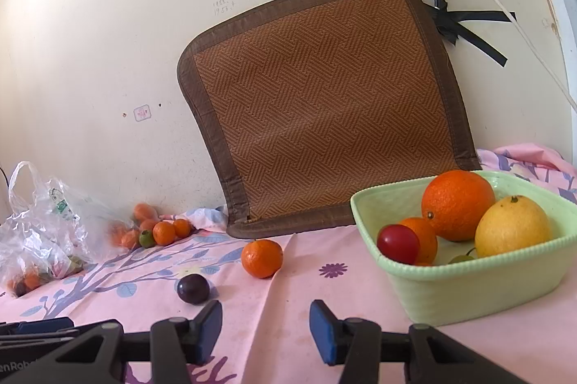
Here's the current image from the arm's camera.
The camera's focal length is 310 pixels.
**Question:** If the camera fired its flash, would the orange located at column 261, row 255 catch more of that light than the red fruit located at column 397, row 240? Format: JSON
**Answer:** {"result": "no"}

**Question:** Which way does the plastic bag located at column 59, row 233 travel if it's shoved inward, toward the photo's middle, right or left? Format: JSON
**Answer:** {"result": "right"}

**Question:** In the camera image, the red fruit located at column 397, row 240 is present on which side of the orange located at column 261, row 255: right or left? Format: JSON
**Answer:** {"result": "right"}

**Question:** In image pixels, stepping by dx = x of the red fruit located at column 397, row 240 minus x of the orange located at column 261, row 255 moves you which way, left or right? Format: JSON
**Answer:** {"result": "right"}

